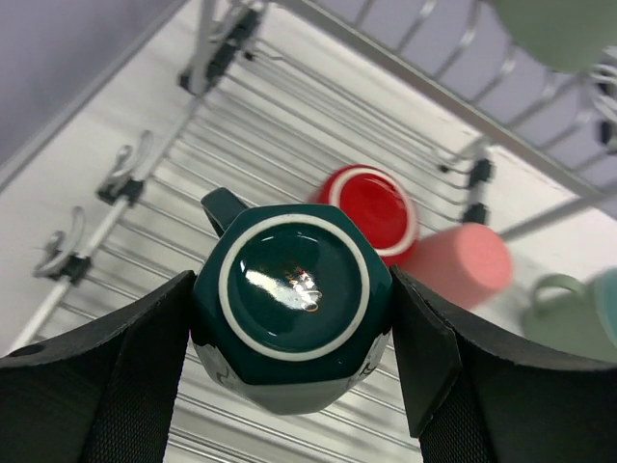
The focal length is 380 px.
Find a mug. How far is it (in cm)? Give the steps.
Location: (292, 289)
Opposite edges: (282, 414), (302, 205)
Size in the image = sqrt((302 - 282)**2 + (414 - 205)**2) = 210 px
Physical size ~ 7.1 cm
Depth = focal length * physical size / size in the image = 380 * 7.1 / 210 = 12.8 cm
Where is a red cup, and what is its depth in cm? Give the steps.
Location: (373, 200)
Opposite edges: (332, 173), (416, 243)
Size in the image = sqrt((416 - 332)**2 + (243 - 173)**2) = 109 px
Physical size ~ 8.0 cm
Depth = focal length * physical size / size in the image = 380 * 8.0 / 109 = 27.9 cm
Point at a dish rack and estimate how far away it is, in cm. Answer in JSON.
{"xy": [271, 122], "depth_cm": 43.7}
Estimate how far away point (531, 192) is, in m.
0.572
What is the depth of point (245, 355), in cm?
11.3
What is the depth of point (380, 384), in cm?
36.4
